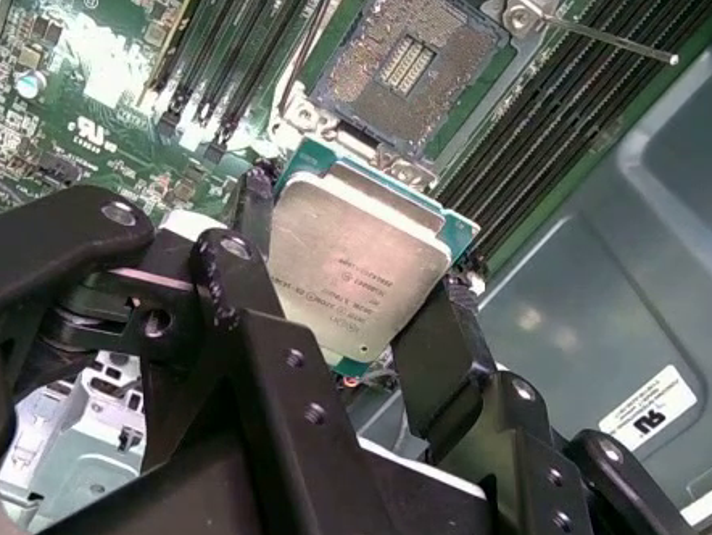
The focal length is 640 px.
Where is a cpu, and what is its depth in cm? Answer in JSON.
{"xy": [356, 269], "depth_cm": 14.7}
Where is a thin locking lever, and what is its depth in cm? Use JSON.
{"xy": [611, 41], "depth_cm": 19.1}
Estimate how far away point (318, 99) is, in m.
0.244
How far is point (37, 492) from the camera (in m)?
0.262
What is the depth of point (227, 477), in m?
0.073
